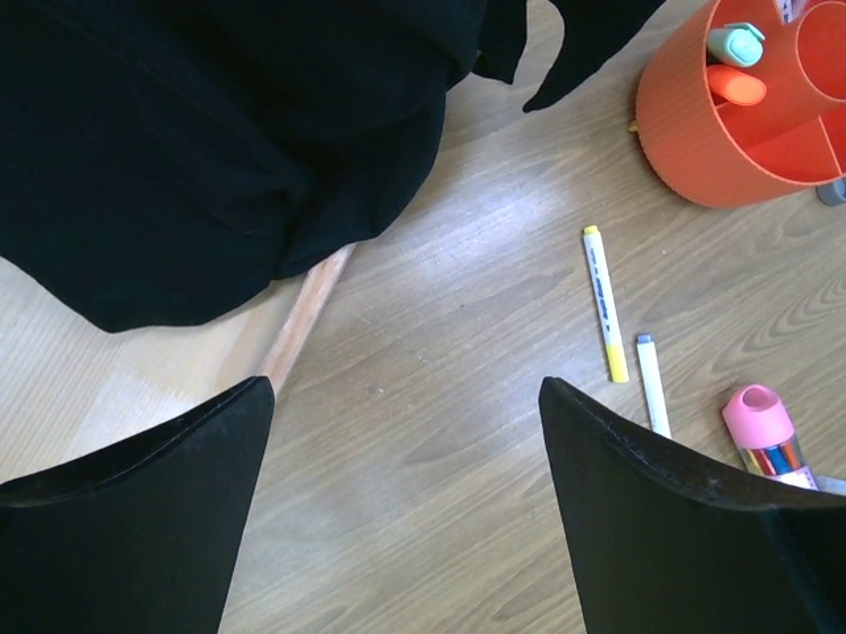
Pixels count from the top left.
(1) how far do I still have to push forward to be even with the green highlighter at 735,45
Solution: Approximately 22.7 centimeters.
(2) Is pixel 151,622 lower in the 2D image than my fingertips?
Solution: Yes.
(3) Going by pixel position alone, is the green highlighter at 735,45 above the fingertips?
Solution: Yes.
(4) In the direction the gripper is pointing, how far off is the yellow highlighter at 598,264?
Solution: 20.6 centimeters ahead.
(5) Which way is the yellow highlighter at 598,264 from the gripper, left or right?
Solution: Right for the yellow highlighter at 598,264.
